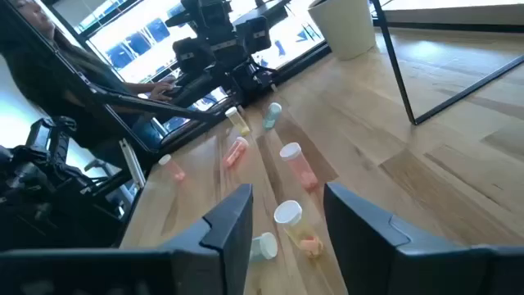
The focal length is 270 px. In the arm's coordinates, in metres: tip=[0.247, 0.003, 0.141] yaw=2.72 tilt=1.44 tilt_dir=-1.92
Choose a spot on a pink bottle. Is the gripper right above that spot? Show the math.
Pink bottle: pixel (291, 155)
Where the gripper would land: below the picture
Gap right in the picture: about -0.031 m
Gap up in the picture: about 0.191 m
Picture right, in the arm's axes = (cos(yaw), sin(yaw)) = (cos(2.72), sin(2.72)) = (-0.912, 0.409)
Picture up, in the arm's axes = (-sin(yaw), cos(yaw)) = (-0.409, -0.912)
Move = gap right * picture right + gap up * picture up = -0.031 * (-0.912, 0.409) + 0.191 * (-0.409, -0.912) = (-0.050, -0.187) m
Goal = tip + move = (0.247, 0.003) + (-0.050, -0.187) = (0.197, -0.184) m
Distance to move = sqrt((-0.050)^2 + (-0.187)^2) = 0.194 m
Lined up (within 0.02 m)? 0.194 >= 0.02, so no
